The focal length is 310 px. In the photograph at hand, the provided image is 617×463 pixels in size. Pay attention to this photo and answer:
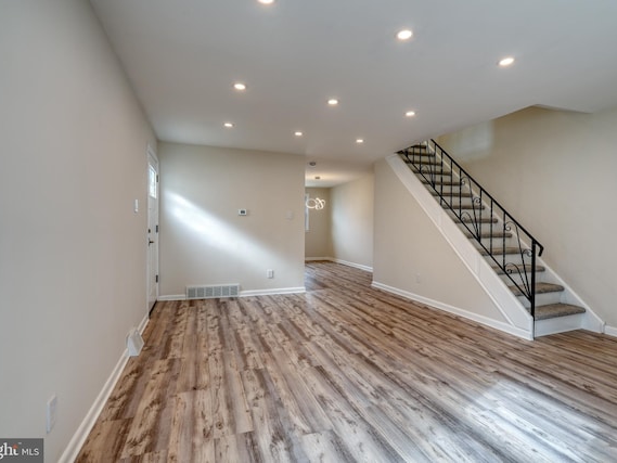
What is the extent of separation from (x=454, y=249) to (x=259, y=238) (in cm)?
315

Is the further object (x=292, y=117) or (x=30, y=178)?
(x=292, y=117)

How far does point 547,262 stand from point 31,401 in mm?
5178

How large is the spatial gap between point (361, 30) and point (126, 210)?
7.94 feet

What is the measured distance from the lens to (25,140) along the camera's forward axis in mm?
1246

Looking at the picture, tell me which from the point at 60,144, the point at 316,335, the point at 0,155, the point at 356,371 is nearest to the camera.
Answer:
the point at 0,155

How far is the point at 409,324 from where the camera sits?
12.4ft

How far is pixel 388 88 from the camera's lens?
9.60 ft

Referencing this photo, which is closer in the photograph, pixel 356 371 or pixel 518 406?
pixel 518 406

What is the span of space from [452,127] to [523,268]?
83.3 inches

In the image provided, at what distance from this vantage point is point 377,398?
2166 mm

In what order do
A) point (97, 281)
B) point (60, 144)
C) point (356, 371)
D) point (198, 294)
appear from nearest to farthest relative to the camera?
point (60, 144)
point (97, 281)
point (356, 371)
point (198, 294)

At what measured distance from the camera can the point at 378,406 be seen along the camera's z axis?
2.07 meters

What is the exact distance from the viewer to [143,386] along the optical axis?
92.9 inches

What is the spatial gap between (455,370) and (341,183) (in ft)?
24.5

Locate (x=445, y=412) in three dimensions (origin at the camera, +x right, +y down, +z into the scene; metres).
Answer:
(0.91, 1.20, 2.00)

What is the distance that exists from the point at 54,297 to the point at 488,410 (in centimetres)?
263

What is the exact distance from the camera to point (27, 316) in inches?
49.7

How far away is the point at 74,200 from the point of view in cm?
169

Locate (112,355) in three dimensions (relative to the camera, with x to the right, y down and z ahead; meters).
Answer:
(-1.50, 0.95, 2.38)

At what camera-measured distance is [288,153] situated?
5.57m

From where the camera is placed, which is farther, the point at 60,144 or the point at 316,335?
the point at 316,335

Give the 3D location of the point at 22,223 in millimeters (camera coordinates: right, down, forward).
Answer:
(-1122, -30, 1229)
